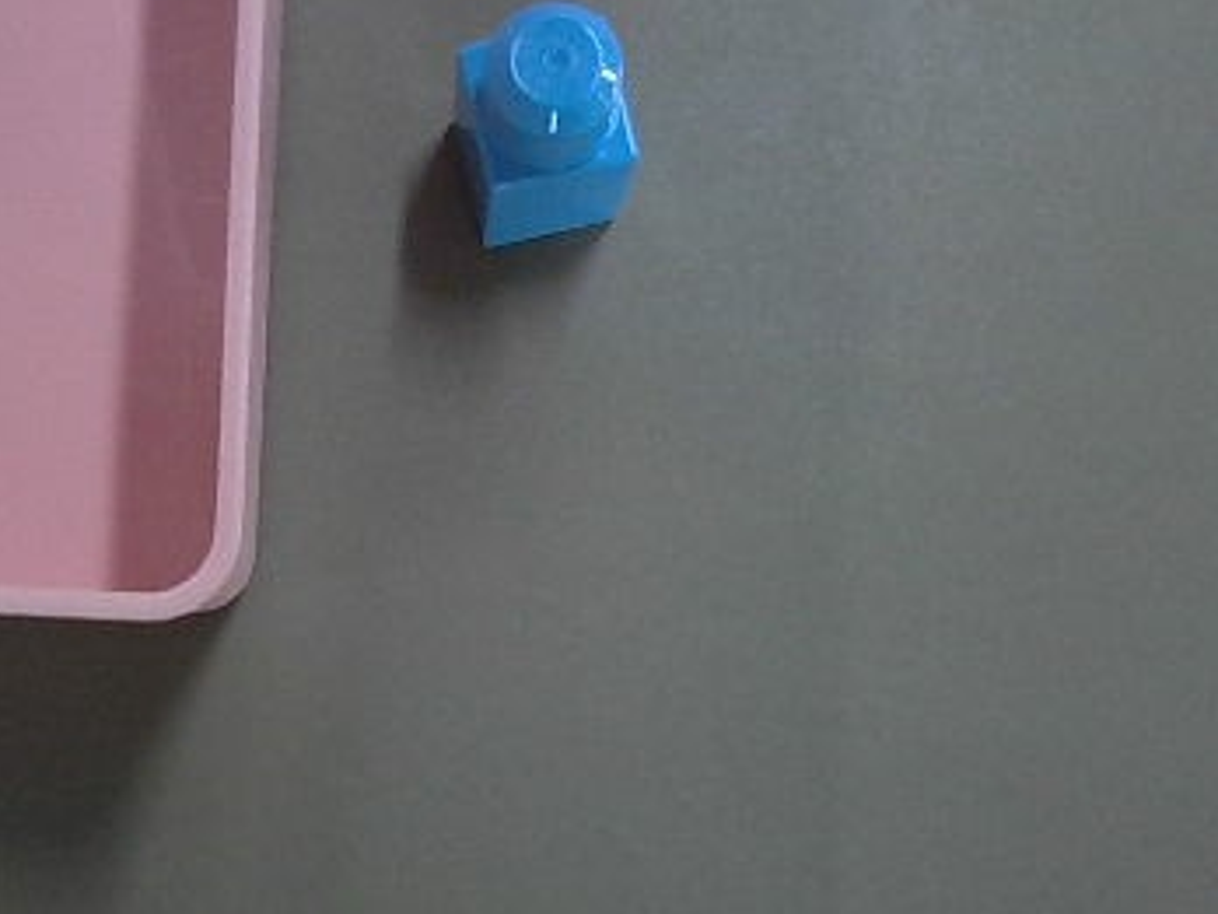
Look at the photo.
[request] How wide must the gripper open to fit around the tiny blue cube? In centimeters, please. Just the number.
[reply] 3.5
[request] How far away does the tiny blue cube sit from the point where this was shot? In centimeters, please. Just the number.
[reply] 31.4
